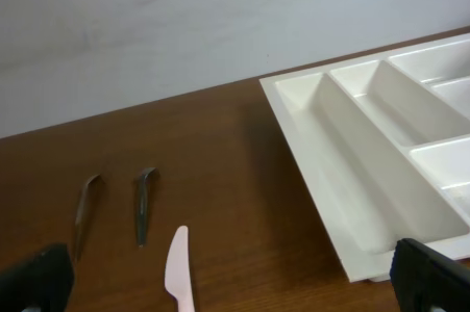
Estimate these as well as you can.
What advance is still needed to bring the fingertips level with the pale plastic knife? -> 13.9 cm along the approach axis.
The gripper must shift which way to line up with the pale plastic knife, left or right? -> Easy: left.
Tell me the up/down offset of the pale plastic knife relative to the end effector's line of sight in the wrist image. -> Approximately 16.1 cm down.
